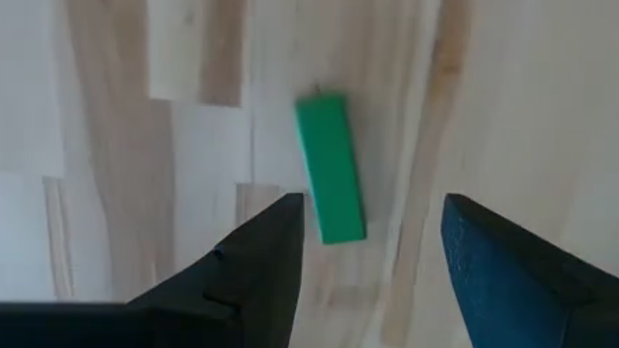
Am I right that the single small green wooden bar at pixel (330, 168) is wider than 1cm? True or false? true
How far does the single small green wooden bar at pixel (330, 168) lie from the point of view of this shot, in cm? 22.4
Can you estimate how long the single small green wooden bar at pixel (330, 168) is, in cm? 8.0
